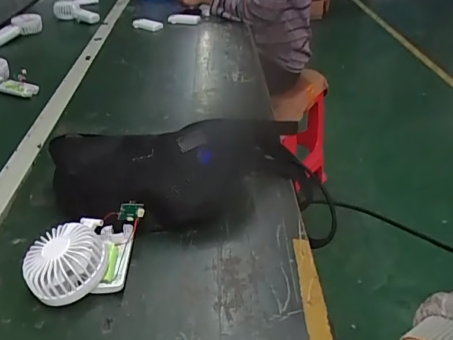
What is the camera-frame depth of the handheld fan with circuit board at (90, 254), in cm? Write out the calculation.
Opposite edges: (24, 256), (143, 216)
Actual size across the line of sight ≈ 14.1 cm
Size in pixels = √((143 - 24)² + (256 - 216)²) = 126 px
Focal length ≈ 410 px
Depth = focal length · actual size / size in pixels = 410 · 14.1 / 126 = 45.9 cm
